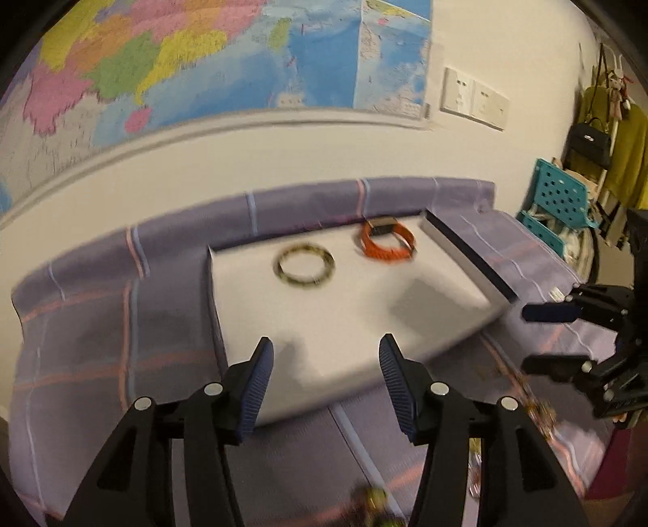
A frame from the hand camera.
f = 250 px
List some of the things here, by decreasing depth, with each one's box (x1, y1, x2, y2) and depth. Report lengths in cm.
1. white wall socket: [469, 82, 509, 130], 34.3 cm
2. orange smartwatch: [360, 217, 416, 261], 30.0 cm
3. white wall socket: [441, 68, 475, 116], 29.8 cm
4. white box: [212, 217, 509, 423], 20.9 cm

